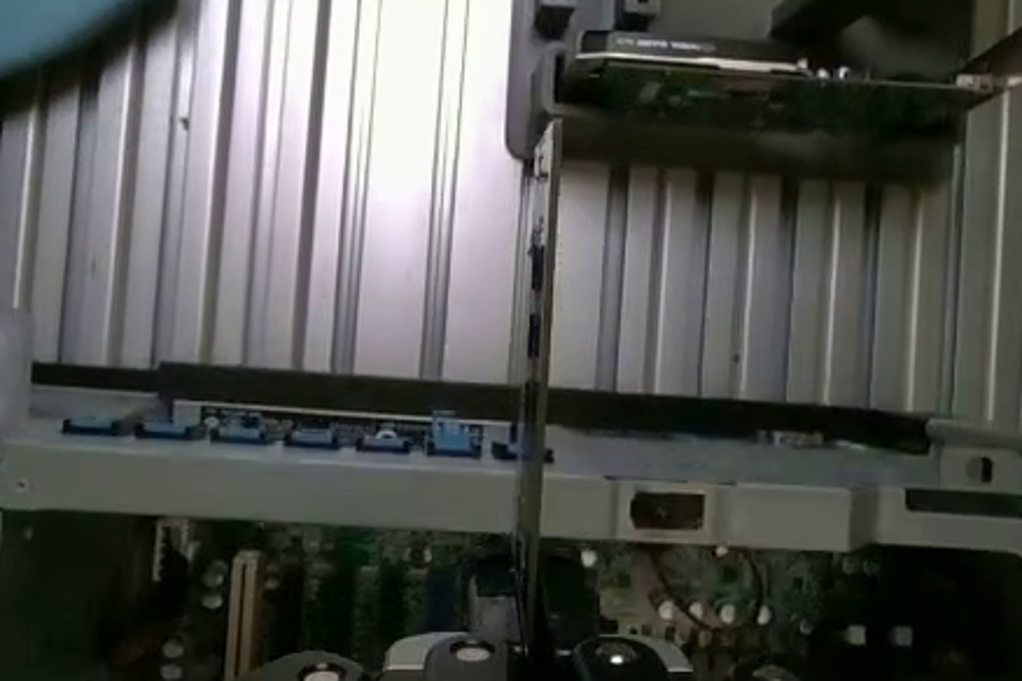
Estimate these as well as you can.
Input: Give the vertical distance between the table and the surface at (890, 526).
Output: 149 millimetres
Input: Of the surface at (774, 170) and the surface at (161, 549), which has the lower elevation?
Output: the surface at (774, 170)
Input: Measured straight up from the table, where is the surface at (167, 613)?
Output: 16 millimetres
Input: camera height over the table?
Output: 405 millimetres
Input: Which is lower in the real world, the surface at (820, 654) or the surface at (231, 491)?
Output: the surface at (820, 654)
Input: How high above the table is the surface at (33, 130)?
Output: 0 millimetres
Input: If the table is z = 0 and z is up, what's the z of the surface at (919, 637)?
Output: 21 millimetres
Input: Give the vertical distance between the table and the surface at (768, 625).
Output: 15 millimetres
